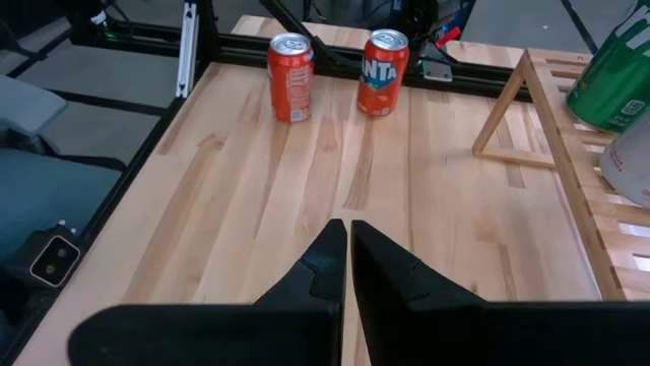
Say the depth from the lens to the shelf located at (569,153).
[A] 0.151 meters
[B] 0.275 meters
[B]
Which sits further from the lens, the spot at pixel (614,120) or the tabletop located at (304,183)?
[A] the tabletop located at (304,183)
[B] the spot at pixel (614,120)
[A]
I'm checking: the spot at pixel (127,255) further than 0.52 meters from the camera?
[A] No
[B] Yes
[A]
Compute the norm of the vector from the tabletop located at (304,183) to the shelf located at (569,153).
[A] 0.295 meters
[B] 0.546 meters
[A]
